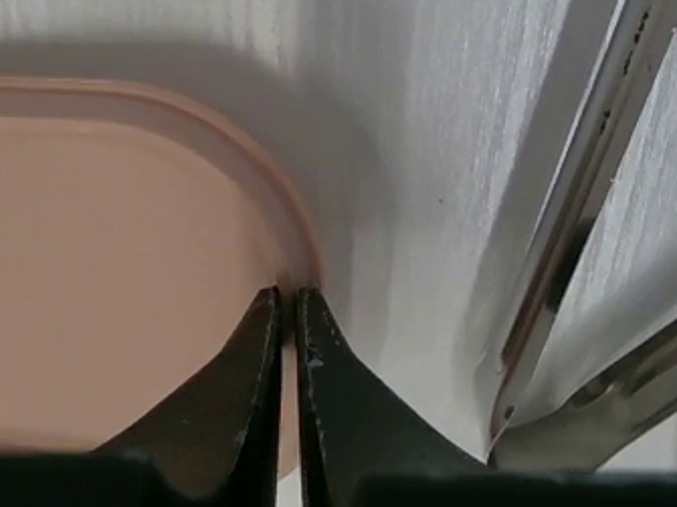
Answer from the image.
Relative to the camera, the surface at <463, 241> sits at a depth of 164 mm.
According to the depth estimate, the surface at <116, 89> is 152 mm from the camera.
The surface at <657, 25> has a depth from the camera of 137 mm.
